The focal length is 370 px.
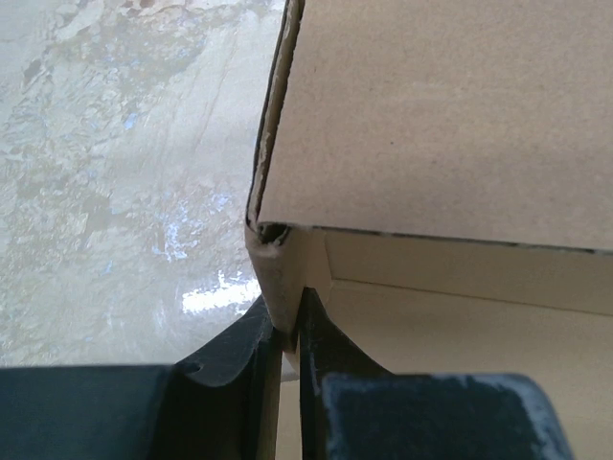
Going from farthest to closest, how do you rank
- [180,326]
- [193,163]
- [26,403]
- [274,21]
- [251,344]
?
1. [274,21]
2. [193,163]
3. [180,326]
4. [251,344]
5. [26,403]

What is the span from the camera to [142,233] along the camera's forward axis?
279mm

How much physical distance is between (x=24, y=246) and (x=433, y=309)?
0.984ft

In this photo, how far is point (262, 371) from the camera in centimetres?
7.7

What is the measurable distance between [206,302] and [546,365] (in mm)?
229

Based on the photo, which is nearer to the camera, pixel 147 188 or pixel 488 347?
pixel 488 347

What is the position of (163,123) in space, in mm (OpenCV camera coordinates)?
(-119, -87, 295)

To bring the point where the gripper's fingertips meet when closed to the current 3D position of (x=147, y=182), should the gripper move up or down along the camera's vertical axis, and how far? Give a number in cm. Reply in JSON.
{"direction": "up", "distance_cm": 6.3}

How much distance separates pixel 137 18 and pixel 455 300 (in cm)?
33.7

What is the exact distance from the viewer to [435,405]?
31 millimetres

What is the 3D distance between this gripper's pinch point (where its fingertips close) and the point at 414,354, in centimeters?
12.0

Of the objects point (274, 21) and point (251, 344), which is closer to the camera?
point (251, 344)

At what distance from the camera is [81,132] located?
0.295 meters

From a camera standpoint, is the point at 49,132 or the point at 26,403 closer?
the point at 26,403

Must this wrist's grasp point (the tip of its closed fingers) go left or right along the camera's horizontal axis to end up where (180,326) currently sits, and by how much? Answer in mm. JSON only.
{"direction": "left", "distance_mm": 87}

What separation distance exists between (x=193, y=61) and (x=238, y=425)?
315 mm

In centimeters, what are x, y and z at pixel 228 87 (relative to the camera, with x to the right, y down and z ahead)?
(-6.8, -11.7, 30.0)

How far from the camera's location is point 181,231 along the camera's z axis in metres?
0.279

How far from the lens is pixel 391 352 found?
0.756 feet

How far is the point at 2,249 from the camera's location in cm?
27.9

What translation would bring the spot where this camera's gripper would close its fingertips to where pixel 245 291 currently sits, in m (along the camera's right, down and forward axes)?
(-0.040, 0.018, 0.122)

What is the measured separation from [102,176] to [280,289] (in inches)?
10.10

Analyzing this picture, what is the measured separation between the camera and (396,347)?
23.1 cm

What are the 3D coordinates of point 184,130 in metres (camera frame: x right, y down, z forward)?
(-0.101, -0.081, 0.294)

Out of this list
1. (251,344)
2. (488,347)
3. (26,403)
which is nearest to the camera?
(26,403)

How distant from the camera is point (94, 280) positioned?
0.274 m

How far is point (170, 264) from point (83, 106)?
5.93 inches
